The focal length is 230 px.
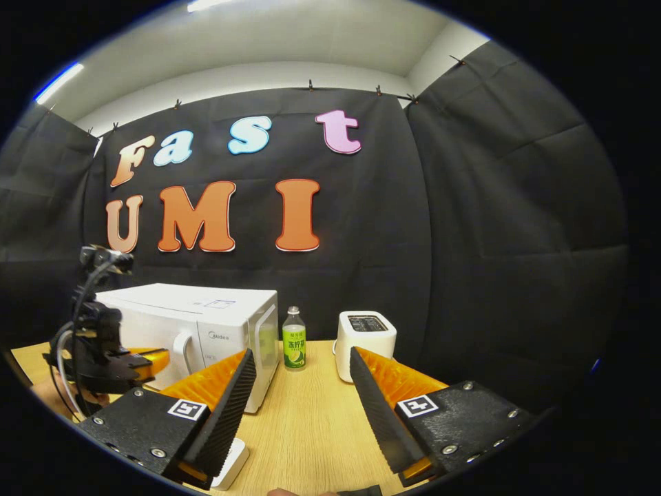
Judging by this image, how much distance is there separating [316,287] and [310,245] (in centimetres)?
17.3

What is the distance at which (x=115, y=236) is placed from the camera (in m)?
0.637

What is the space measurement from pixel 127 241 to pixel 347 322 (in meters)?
0.988

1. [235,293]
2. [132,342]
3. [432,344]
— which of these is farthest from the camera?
[432,344]

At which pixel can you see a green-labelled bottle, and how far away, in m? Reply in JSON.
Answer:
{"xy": [293, 340], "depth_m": 0.502}

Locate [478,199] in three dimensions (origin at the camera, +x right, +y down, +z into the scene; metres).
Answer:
(0.549, -0.199, 0.638)

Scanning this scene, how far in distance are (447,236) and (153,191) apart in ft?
4.079

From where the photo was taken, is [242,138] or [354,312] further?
[242,138]

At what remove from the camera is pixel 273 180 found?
765mm

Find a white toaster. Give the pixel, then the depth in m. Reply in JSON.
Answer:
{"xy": [367, 334], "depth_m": 0.431}

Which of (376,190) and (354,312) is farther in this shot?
(376,190)

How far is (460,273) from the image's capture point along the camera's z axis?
0.697m

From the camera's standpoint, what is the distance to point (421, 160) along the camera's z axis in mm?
849

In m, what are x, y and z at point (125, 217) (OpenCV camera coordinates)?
(-0.923, -0.175, 0.653)

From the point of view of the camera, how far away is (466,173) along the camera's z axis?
0.671 meters

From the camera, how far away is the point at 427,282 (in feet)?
2.667

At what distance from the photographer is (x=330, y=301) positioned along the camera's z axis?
2.540 feet

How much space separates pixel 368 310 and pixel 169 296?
667 mm

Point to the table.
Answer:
[304,427]

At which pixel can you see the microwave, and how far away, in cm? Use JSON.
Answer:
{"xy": [202, 323], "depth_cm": 27.4}

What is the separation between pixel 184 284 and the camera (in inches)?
27.67
